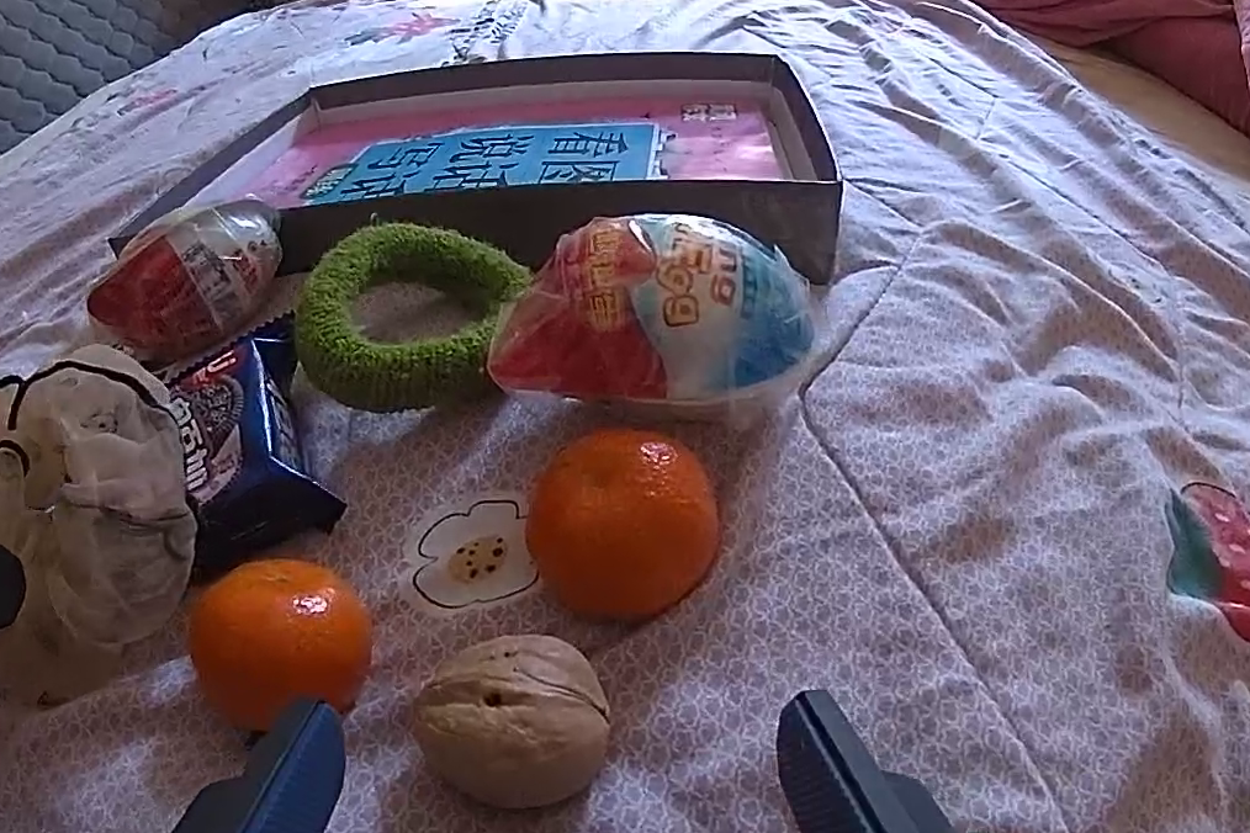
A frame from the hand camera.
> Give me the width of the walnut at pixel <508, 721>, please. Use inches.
1.4 inches
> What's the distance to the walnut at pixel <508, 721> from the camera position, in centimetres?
12.2 centimetres
